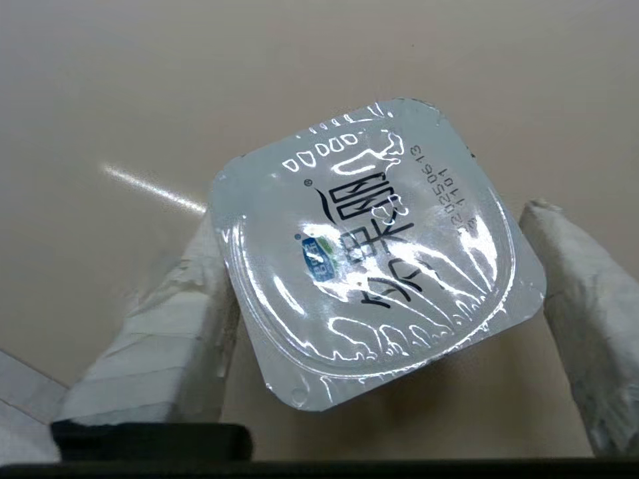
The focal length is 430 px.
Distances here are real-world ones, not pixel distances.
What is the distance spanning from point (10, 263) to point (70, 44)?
0.114m

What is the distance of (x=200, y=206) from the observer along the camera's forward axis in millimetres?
173

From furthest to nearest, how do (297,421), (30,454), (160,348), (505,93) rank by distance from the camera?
(30,454) > (505,93) > (297,421) > (160,348)

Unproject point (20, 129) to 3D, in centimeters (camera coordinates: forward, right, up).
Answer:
(19.8, -13.0, 4.8)

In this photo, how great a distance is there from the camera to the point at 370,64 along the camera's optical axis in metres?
0.195

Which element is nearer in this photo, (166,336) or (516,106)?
(166,336)

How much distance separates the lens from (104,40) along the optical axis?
21.7 centimetres

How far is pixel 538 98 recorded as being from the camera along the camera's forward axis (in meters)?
0.179

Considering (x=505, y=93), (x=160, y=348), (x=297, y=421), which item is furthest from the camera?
(x=505, y=93)

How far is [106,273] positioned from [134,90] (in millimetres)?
88

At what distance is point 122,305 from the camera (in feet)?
0.524

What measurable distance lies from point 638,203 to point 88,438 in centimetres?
18.5

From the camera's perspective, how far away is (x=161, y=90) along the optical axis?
0.657 ft

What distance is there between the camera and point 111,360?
0.250 feet

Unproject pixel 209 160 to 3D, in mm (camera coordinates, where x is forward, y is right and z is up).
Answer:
(182, -45, 33)

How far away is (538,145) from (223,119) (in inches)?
5.23

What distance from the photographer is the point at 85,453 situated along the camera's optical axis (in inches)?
2.54

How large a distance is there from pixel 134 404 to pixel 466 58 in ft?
0.624

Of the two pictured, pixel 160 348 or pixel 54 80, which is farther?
pixel 54 80

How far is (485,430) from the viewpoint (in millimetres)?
130

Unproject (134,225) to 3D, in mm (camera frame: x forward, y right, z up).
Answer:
(173, -71, 6)

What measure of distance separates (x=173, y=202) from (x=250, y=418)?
0.288ft

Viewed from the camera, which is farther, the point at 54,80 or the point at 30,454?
the point at 30,454
